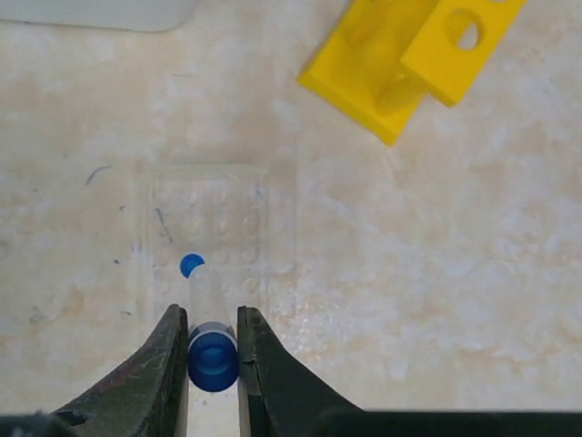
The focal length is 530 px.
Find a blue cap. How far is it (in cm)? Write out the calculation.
Position in the image: (211, 356)
Endpoints: (213, 331), (213, 391)
Span in the image = 391 - 331 = 60 px
Actual span ≈ 1.4 cm
Depth = focal length × actual span / span in the image = 530 × 1.4 / 60 = 12.4 cm
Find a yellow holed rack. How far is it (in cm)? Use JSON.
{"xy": [423, 31], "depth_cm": 26.7}
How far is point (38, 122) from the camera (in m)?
0.34
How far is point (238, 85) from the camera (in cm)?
35.2
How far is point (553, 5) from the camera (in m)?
0.38
